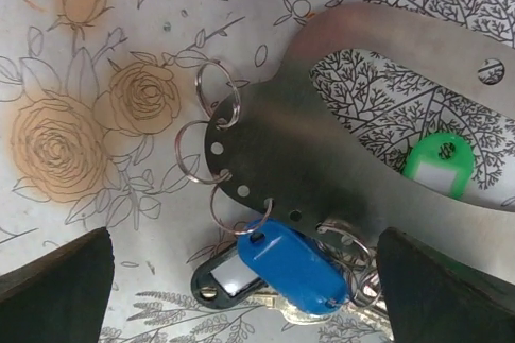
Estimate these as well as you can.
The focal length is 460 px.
To be in the horizontal centre of the wrist-camera image, the green tag near (440, 158) would need to be nudged to the left.
As viewed by the camera, the gripper fingers sit, relative to the blue tag near (290, 264), on the left.
Looking at the metal plate near (303, 164), you'd find the gripper off to the left in this shot.
the on-screen vertical direction for getting the blue tag near (290, 264) to the green tag near (440, 158) is up
